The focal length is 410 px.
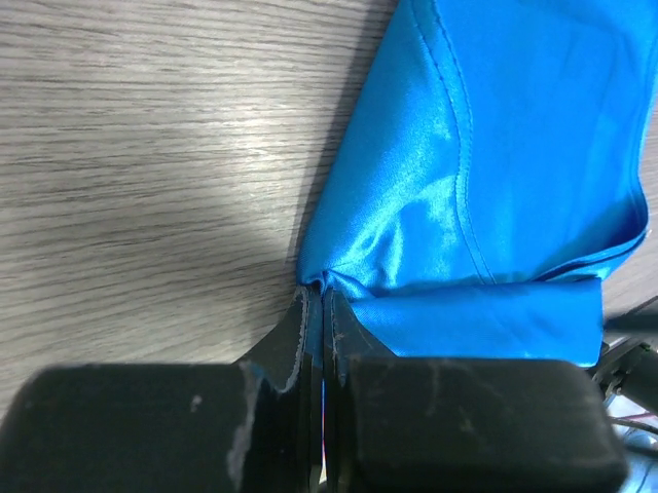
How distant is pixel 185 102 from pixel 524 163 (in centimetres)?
16.0

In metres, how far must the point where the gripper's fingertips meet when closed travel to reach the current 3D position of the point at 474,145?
0.090

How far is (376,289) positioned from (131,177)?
0.101 meters

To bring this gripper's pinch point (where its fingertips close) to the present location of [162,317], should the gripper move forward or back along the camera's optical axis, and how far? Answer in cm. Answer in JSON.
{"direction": "back", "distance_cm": 2.4}

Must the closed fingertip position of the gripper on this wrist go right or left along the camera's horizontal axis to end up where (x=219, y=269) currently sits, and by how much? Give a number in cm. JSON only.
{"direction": "left", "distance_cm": 3.2}

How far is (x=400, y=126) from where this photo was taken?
0.136 m

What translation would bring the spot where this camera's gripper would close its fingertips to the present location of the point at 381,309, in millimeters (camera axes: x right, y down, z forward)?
(25, 7, 18)

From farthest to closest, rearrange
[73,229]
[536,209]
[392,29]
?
[536,209] > [392,29] > [73,229]

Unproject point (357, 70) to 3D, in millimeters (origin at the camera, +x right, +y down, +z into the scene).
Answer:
(9, -56, 126)

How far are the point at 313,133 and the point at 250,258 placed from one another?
0.149ft

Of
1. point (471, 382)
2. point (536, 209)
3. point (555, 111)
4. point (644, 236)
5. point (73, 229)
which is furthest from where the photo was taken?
point (644, 236)

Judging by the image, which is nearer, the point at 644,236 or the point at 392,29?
the point at 392,29

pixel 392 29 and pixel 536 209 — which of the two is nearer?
pixel 392 29

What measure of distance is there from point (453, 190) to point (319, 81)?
0.078m

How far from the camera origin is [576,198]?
0.233 meters

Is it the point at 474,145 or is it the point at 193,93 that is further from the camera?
the point at 474,145

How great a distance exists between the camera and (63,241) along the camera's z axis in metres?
0.101

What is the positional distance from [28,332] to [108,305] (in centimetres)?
2.0

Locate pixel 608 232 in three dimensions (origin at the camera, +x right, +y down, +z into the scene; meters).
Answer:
(0.184, -0.011, 0.264)

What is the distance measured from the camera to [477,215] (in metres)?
0.187

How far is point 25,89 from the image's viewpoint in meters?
0.085

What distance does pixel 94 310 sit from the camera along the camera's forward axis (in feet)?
0.369

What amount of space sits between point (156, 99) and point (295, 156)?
0.142 ft

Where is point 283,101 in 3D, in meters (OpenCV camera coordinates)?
(-0.014, -0.043, 0.117)

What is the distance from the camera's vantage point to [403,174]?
5.66 inches

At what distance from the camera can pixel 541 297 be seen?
0.229 m

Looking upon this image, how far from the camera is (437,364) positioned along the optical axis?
0.112 feet
